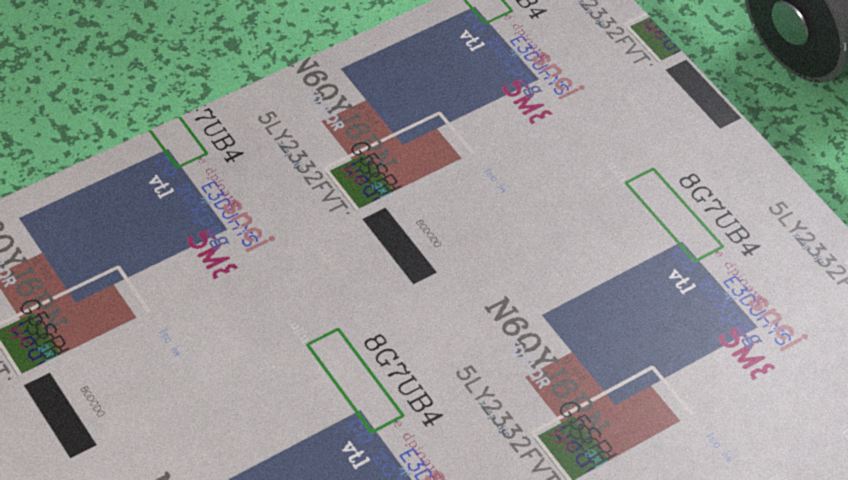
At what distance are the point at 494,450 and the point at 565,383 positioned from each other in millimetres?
22

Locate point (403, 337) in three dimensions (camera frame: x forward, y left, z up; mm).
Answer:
(483, 4, -21)

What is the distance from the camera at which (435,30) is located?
53.7 centimetres

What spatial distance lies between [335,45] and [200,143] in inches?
1.68

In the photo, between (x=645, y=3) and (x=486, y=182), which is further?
(x=645, y=3)

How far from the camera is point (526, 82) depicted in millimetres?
527

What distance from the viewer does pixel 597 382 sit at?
47.7 centimetres

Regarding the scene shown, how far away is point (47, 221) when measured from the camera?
501 millimetres

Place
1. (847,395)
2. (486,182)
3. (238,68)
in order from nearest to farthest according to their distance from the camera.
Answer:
(847,395), (486,182), (238,68)

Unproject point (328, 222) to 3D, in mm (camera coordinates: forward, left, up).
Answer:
(502, 21, 4)

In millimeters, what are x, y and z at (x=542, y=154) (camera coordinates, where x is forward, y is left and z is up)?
(514, -27, 19)

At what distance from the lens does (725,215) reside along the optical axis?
19.86 inches

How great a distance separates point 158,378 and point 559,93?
117 mm

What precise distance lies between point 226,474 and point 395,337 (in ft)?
0.157

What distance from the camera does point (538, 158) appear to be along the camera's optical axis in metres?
0.514

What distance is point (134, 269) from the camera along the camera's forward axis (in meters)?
0.493

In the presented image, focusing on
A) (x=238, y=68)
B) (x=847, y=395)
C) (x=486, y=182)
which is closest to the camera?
(x=847, y=395)

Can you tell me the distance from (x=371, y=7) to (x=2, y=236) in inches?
4.44

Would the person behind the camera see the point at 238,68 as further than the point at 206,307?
Yes

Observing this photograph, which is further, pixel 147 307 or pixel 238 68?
pixel 238 68

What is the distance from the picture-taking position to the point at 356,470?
46.3cm

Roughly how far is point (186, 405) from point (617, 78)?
0.427 ft

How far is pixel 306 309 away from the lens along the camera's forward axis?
488mm
